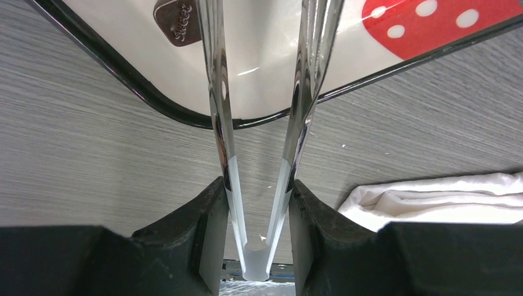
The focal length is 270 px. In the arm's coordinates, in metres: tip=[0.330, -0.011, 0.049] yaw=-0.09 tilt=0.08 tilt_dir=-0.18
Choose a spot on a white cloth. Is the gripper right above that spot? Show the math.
White cloth: pixel (467, 198)
Going straight down, the gripper lands at: (253, 134)
Offset right in the picture: about 0.187 m
Offset up in the picture: about -0.080 m
Picture right, in the arm's axes = (cos(yaw), sin(yaw)) = (cos(-0.09), sin(-0.09)) = (0.996, -0.090)
Picture up, in the arm's axes = (-sin(yaw), cos(yaw)) = (0.090, 0.996)
Move = offset right * picture right + offset up * picture up = 0.187 * (0.996, -0.090) + (-0.080) * (0.090, 0.996) = (0.179, -0.097) m
Target = tip + move = (0.330, -0.011) + (0.179, -0.097) = (0.509, -0.108) m
Distance to move = sqrt(0.179^2 + (-0.097)^2) = 0.204 m
Lined up (within 0.02 m)? 0.204 >= 0.02, so no
